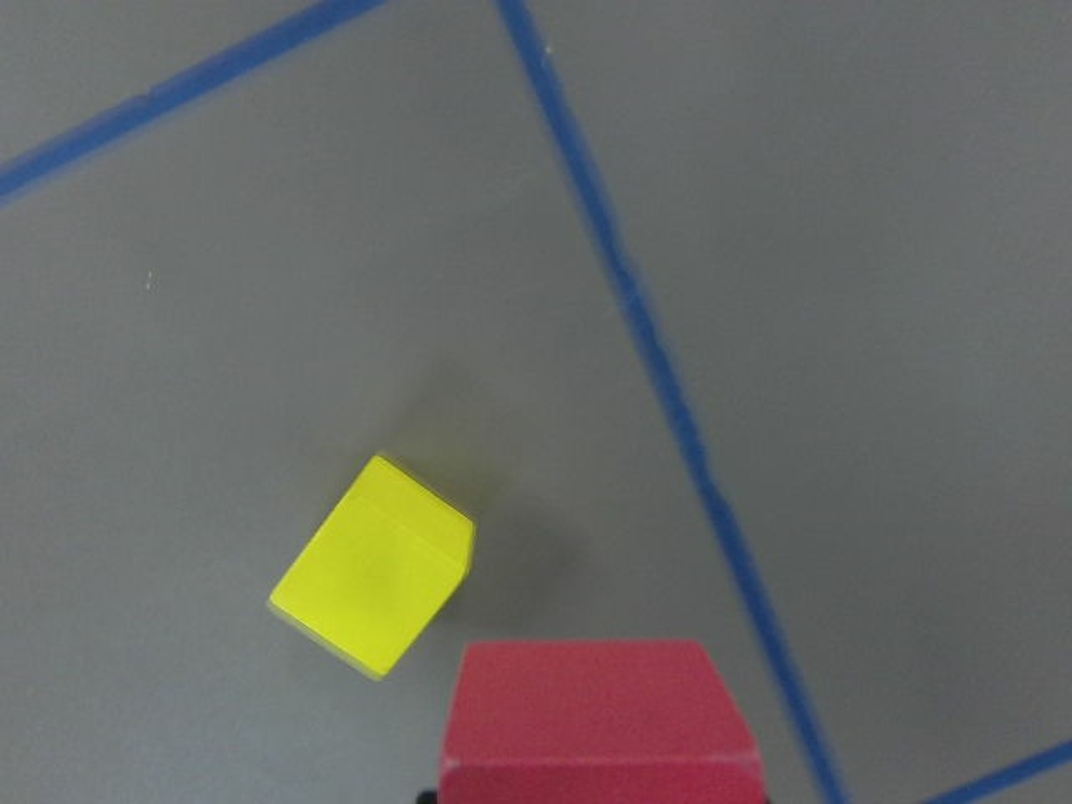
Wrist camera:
Suppose both were swapped for identical balls at the same spots. Which ball would appear larger, the red block located at column 556, row 721 or the yellow block located at column 389, row 553?
Options: the yellow block | the red block

the red block

If this photo were flipped top-to-bottom, would the red block located at column 556, row 721 be to the right or left of the yellow block located at column 389, row 553?
Options: right | left

right

If the red block located at column 556, row 721 started tipping sideways toward the yellow block located at column 389, row 553, which side of the red block located at column 556, row 721, right or left as the camera sees it, would need a brace?
Options: left | right

left

